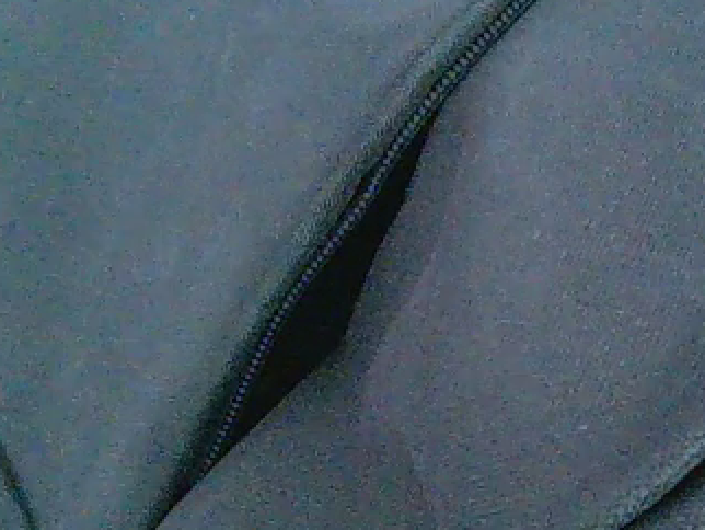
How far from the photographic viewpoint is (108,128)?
0.768ft

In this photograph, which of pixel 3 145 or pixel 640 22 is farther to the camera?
pixel 3 145

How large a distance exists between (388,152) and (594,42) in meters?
0.042

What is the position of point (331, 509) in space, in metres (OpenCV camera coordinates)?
(-0.003, 0.037, 0.128)

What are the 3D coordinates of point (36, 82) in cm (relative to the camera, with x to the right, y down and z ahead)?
(-8.7, -5.0, 25.7)

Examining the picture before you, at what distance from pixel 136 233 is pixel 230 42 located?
0.050 meters

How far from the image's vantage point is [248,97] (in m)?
0.199

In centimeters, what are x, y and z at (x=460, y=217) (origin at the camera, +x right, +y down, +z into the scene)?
(1.6, -0.7, 12.8)

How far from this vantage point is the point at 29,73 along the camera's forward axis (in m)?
0.259

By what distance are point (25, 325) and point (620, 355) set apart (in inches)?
7.05

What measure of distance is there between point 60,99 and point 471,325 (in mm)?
171

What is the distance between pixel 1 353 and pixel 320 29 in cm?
12.2

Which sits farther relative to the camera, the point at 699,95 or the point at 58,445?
the point at 58,445

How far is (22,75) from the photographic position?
261 millimetres

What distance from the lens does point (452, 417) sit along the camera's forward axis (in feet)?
0.360

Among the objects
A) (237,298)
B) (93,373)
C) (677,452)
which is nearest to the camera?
(677,452)

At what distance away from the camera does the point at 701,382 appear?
8.8 centimetres

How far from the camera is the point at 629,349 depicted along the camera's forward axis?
0.097 metres

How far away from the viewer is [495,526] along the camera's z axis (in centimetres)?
9.1

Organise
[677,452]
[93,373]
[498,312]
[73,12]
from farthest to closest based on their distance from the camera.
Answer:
[73,12] > [93,373] > [498,312] > [677,452]

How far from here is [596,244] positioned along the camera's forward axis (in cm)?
11.0
